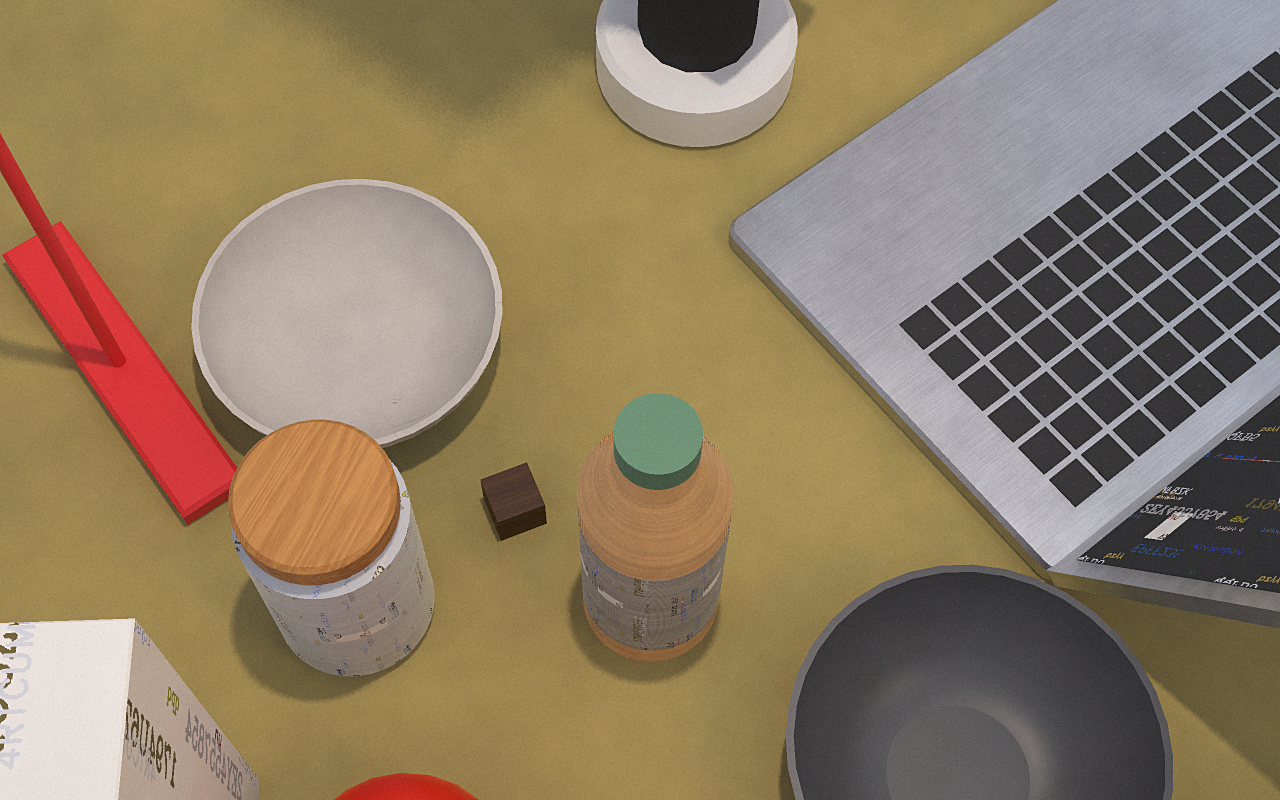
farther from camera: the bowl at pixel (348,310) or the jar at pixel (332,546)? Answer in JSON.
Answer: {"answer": "bowl"}
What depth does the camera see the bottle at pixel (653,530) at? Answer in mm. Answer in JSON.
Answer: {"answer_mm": 599}
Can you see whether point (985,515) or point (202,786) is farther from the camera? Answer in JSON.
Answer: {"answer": "point (985,515)"}
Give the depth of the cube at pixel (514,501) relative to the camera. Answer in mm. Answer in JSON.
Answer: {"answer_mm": 718}
